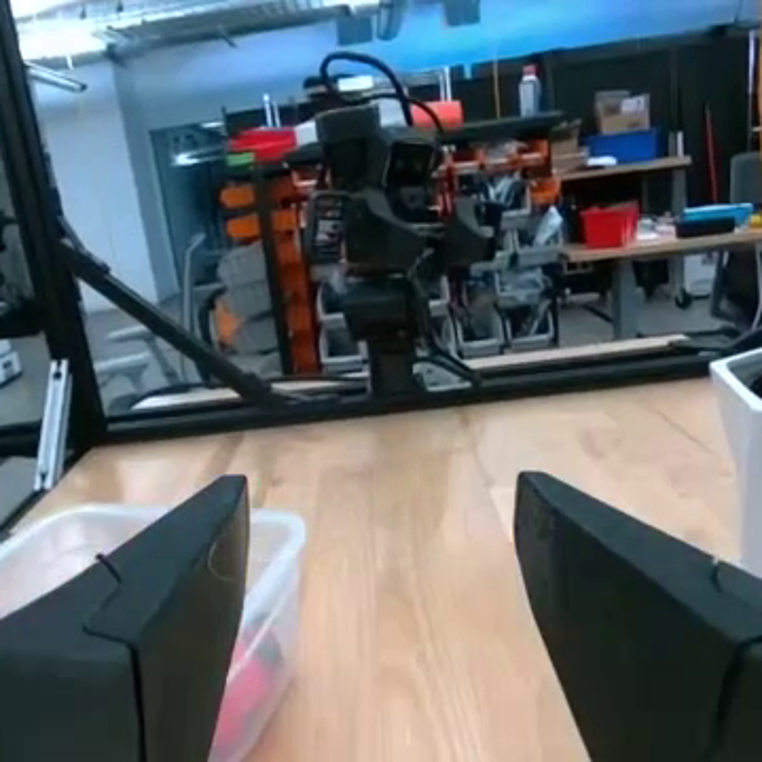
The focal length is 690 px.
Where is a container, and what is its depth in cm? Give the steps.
Location: (610, 221)
Opposite edges: (583, 225), (636, 225)
Size in the image = 636 - 583 = 53 px
Actual size ≈ 17.5 cm
Depth = focal length * actual size / size in the image = 690 * 17.5 / 53 = 227.8 cm
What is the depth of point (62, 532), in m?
0.402
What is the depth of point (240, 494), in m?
0.097
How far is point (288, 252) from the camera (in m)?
2.667
